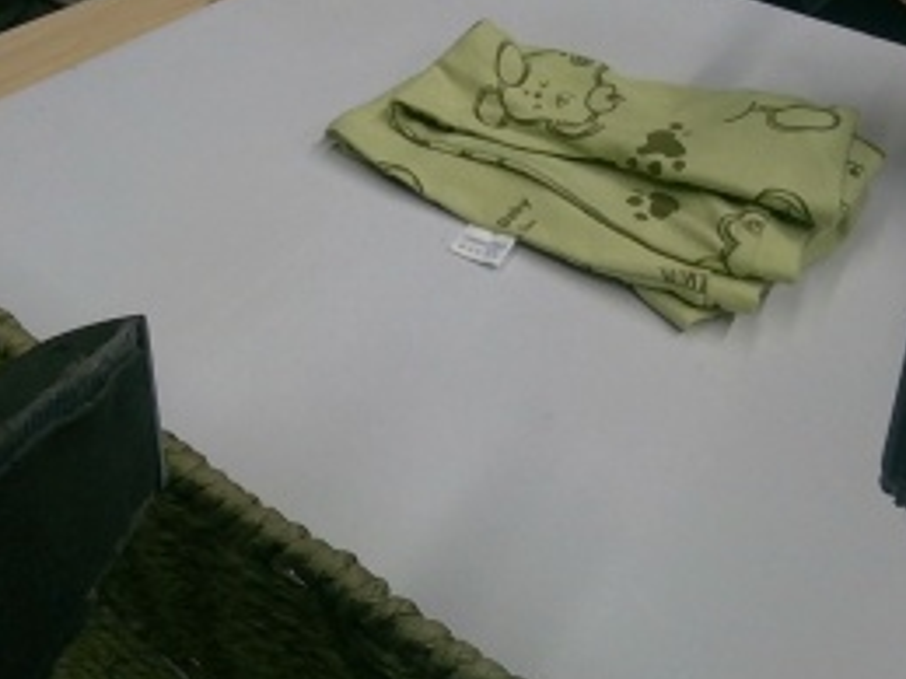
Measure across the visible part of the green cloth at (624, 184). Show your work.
Real size: about 25.6 cm
Opposite edges: (340, 116), (840, 236)
Size in pixels = sqrt((840 - 340)^2 + (236 - 116)^2) = 514 px
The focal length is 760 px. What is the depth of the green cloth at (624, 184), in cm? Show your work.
Distance from the camera = focal length * real size / size in pixels = 760 * 25.6 / 514 = 37.9 cm
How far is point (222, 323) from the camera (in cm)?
30.9
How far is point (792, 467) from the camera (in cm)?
28.7
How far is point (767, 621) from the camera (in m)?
0.24
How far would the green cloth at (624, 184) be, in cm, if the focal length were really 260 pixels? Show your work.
Distance from the camera = focal length * real size / size in pixels = 260 * 25.6 / 514 = 12.9 cm
